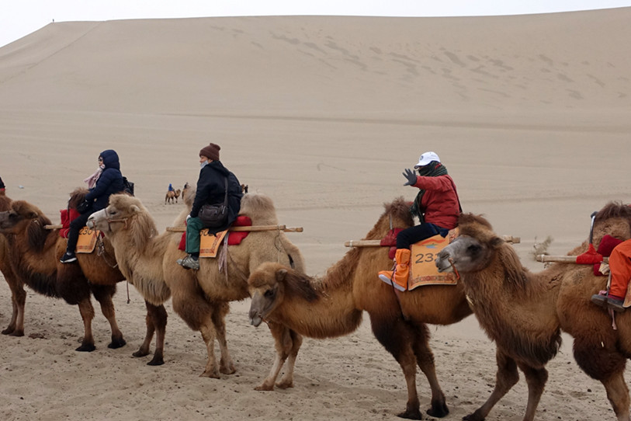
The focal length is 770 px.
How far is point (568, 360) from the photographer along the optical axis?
941 centimetres

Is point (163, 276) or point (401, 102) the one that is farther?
point (401, 102)

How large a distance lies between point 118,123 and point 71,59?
2504 cm

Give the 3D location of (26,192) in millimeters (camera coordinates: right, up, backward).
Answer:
(-8591, 544, -22534)

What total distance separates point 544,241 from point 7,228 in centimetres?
1032

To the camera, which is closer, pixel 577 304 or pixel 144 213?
pixel 577 304

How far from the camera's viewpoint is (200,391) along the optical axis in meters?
7.49

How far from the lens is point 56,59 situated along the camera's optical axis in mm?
56696

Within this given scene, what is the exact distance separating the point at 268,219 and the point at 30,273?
342 centimetres

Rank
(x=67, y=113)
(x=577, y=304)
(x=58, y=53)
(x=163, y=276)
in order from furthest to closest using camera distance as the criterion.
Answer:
1. (x=58, y=53)
2. (x=67, y=113)
3. (x=163, y=276)
4. (x=577, y=304)

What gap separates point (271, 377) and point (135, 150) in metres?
22.4

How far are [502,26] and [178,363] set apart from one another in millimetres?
58808

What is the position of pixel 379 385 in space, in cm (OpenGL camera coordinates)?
(67, -183, -812)

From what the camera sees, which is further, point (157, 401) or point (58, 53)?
point (58, 53)

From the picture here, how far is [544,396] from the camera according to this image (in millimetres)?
7828

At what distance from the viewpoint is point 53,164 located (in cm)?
2615

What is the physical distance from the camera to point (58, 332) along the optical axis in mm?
10234

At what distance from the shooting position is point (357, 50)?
2226 inches

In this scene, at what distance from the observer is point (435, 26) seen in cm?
6376

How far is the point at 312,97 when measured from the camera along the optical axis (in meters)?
44.8

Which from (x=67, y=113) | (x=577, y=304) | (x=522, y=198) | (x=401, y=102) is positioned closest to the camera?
(x=577, y=304)

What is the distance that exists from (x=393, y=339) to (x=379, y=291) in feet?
1.49

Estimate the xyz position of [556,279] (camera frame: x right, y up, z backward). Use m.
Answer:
(1.95, -0.55, -6.28)
